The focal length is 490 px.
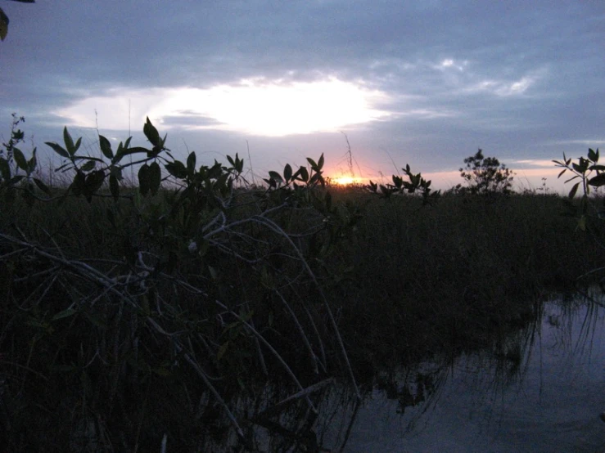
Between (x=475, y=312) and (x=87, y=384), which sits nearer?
(x=87, y=384)

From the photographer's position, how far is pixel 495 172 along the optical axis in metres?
7.26

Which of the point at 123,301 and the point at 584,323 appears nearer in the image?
the point at 123,301

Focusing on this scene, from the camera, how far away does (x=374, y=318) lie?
3311 mm

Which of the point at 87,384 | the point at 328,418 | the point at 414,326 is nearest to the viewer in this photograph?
the point at 87,384

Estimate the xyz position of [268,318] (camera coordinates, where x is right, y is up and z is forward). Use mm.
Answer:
(-201, -553, 2922)

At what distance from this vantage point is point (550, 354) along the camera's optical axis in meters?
3.21

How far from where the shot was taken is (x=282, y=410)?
8.01 ft

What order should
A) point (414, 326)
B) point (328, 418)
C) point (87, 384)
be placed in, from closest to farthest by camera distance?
1. point (87, 384)
2. point (328, 418)
3. point (414, 326)

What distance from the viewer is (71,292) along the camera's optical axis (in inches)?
80.3

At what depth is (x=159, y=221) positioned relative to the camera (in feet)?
6.30

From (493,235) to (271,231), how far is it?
9.46 feet

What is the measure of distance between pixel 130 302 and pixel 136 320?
0.22 metres

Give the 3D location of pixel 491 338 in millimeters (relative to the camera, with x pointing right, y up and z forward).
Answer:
(1326, -784, 3416)

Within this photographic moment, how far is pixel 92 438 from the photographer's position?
2.08 meters

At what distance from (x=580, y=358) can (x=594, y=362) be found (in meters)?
0.08

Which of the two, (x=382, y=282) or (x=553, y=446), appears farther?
(x=382, y=282)

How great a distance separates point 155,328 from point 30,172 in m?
0.92

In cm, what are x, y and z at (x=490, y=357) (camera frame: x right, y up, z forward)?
(121, -85, 314)

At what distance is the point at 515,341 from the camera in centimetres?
339

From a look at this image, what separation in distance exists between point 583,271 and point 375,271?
91.0 inches

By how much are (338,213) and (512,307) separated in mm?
2021

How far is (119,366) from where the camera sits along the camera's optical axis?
2.19 meters
